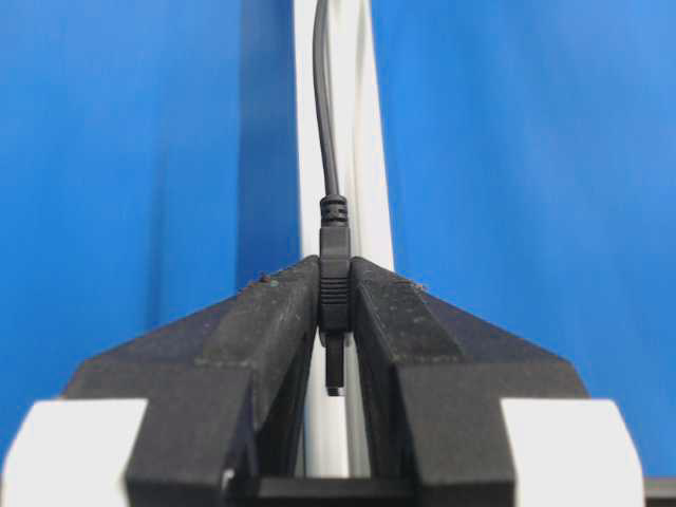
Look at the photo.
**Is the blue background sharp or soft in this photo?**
The blue background looks soft and slightly blurred.

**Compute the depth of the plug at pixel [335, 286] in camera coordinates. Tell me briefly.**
Looks like 15.0 centimeters.

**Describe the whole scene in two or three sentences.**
A dark two-fingered gripper pinches a black cable connector between its tips, with the cable running up out of view. Behind it, a white strip runs from top to bottom between smooth blue surfaces.

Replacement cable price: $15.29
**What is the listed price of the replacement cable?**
The replacement cable is listed at $15.29.

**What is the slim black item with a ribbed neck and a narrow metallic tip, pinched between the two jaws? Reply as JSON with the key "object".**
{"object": "cable plug"}

